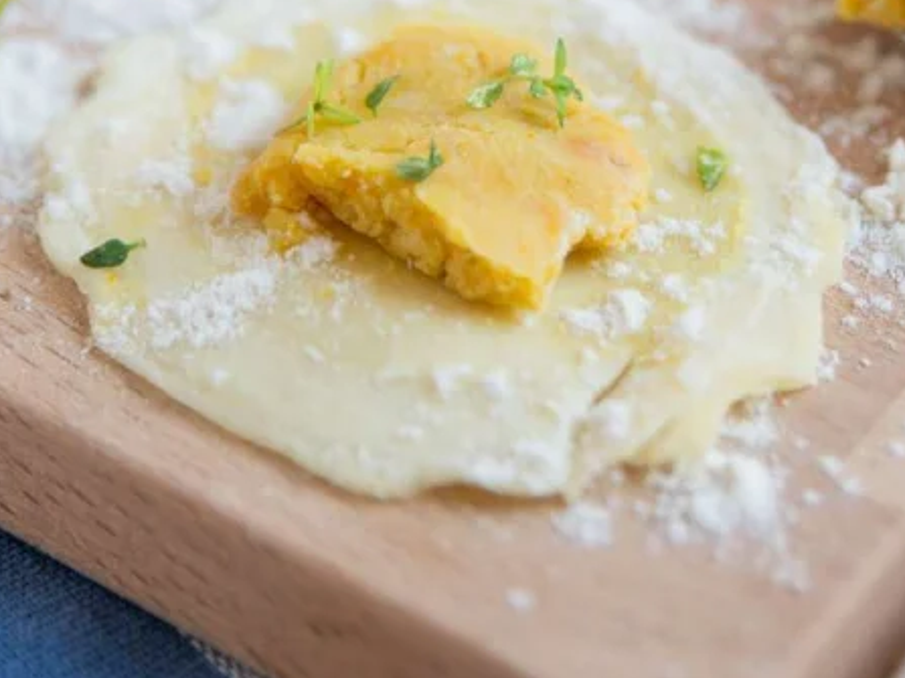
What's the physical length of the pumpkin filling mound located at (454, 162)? Around 41 mm, longest side.
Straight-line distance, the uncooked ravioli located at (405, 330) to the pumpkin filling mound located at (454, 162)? About 19 mm, straight-line.
